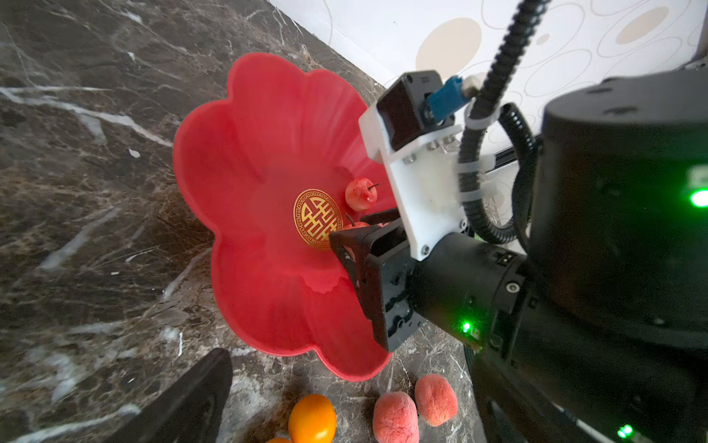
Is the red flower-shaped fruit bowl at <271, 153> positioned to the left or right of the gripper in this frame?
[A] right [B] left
[B] left
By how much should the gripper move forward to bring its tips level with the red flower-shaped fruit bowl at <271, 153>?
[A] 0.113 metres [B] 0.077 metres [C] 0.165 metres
[C] 0.165 metres
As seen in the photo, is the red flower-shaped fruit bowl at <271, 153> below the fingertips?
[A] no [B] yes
[A] no
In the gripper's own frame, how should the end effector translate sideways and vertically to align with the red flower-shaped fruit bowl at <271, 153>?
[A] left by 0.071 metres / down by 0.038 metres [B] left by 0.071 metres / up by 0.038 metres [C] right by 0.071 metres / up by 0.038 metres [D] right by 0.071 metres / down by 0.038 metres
[B] left by 0.071 metres / up by 0.038 metres
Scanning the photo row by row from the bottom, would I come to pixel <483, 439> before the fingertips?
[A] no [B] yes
[B] yes
